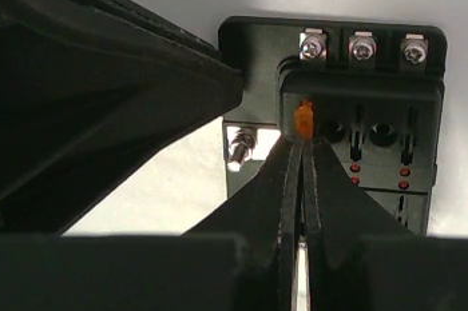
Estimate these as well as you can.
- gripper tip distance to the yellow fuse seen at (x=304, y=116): 0.4 inches
